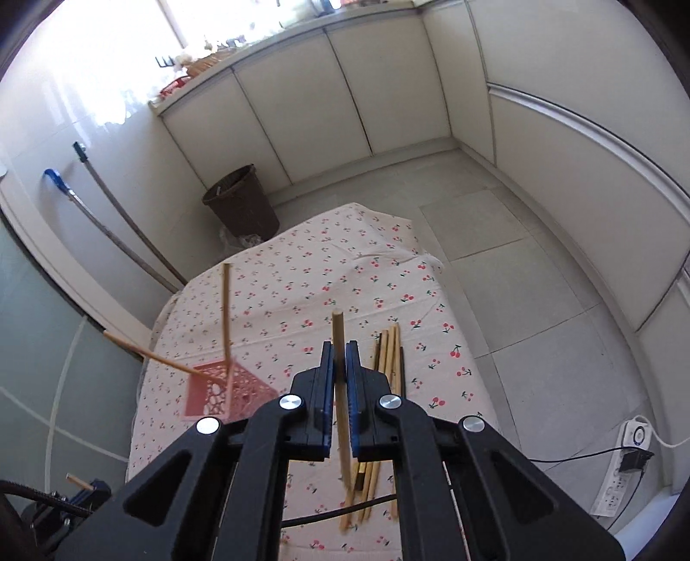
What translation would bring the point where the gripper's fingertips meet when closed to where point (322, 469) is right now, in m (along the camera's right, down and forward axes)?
(-0.021, 0.174, 0.121)

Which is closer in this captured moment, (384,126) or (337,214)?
(337,214)

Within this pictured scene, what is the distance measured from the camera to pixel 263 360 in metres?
0.38

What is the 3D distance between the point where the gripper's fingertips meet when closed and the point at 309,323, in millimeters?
271

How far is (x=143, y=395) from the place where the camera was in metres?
0.41

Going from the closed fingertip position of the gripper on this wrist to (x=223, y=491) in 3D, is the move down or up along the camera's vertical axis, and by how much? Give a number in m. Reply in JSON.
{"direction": "down", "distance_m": 0.021}

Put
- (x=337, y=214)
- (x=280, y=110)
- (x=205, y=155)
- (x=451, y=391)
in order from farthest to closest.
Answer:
(x=205, y=155)
(x=280, y=110)
(x=337, y=214)
(x=451, y=391)

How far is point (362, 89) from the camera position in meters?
0.89

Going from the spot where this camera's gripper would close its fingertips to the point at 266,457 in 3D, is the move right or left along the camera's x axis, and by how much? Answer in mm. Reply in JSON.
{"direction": "left", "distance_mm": 19}

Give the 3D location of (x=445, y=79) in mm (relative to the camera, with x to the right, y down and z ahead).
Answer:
(441, -864, 804)

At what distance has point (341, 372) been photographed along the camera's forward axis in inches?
4.55

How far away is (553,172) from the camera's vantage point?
473 mm

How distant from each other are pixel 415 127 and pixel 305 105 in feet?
1.64

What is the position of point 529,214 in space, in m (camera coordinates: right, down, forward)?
(0.640, -0.239, 0.708)

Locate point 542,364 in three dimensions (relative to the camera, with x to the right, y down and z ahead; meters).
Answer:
(0.442, 0.174, 0.437)

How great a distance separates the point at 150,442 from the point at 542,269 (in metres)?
1.00

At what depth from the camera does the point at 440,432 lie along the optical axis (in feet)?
0.23

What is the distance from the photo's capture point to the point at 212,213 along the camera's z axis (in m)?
1.16

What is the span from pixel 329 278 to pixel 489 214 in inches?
26.06

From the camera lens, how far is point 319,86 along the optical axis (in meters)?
0.86

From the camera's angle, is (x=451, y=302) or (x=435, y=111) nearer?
(x=451, y=302)

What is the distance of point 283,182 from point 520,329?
3.739 ft

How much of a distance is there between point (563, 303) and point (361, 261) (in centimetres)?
53.9

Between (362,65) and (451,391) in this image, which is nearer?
(451,391)

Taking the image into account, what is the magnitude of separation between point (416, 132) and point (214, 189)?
0.95 meters

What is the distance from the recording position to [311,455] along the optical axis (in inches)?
2.51

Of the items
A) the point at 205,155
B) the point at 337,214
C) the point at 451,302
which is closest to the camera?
the point at 337,214
